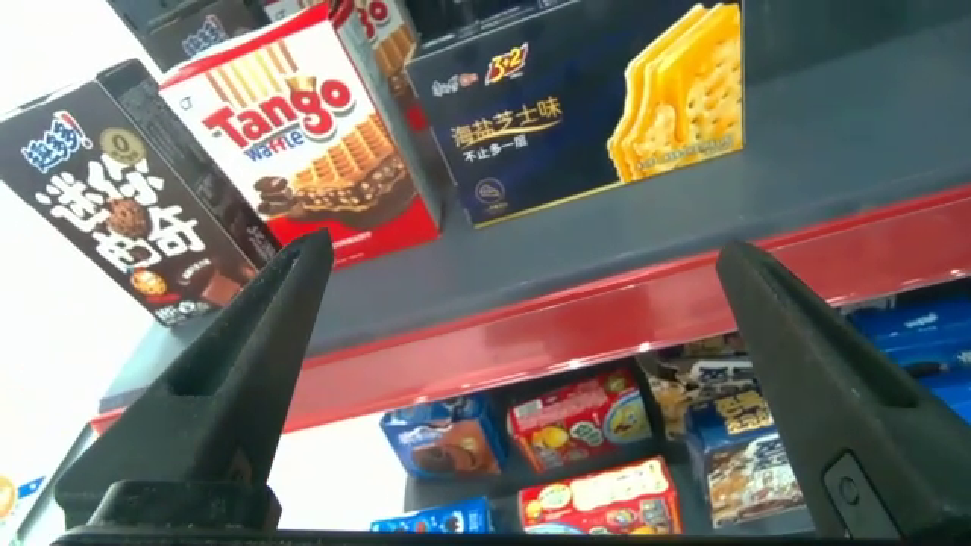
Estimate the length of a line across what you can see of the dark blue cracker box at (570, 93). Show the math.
Actual size ≈ 15.6 cm
Edges: (434, 133), (740, 45)
Size in pixels = √((740 − 434)² + (133 − 45)²) = 318 px
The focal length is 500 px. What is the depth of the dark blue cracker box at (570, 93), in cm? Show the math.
Distance from the camera = focal length × actual size / size in pixels = 500 × 15.6 / 318 = 24.5 cm
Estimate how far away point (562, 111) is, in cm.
25.6
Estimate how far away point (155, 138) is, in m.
0.26
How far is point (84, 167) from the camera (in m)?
0.26
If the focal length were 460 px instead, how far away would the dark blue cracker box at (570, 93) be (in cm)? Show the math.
Distance from the camera = focal length × actual size / size in pixels = 460 × 15.6 / 318 = 22.6 cm
